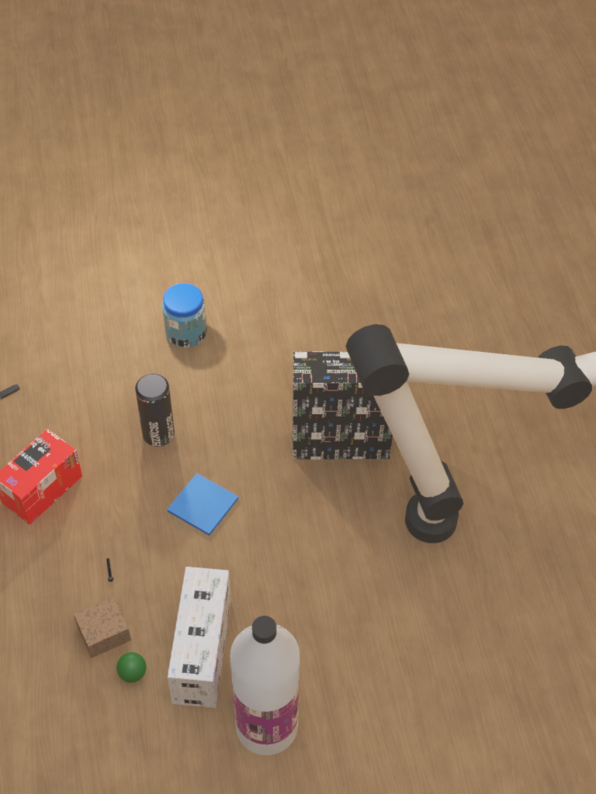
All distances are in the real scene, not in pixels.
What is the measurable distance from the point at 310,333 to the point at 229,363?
156mm

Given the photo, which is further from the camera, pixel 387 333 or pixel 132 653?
pixel 132 653

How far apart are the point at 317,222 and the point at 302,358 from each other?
0.528 meters

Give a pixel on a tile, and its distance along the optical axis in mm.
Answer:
(202, 504), 1996 mm

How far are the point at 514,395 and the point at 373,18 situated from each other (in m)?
1.029

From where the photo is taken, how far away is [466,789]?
1.738 metres

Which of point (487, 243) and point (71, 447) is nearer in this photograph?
point (71, 447)

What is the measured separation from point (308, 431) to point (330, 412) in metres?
0.062

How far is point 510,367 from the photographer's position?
1.709 m

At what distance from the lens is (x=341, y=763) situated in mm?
1758

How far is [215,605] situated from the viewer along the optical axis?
179.7cm

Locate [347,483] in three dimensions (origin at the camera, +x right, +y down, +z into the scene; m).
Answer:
(0.079, 0.139, 2.030)

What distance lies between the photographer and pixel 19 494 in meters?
1.922

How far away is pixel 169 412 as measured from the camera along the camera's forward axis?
2.015 metres

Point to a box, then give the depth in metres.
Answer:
(102, 627), 1.832 metres

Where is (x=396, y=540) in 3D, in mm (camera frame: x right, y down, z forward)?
(153, 224, 1969)

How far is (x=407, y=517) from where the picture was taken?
196.3 centimetres

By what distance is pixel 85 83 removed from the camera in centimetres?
260.1

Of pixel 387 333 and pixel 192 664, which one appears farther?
pixel 192 664
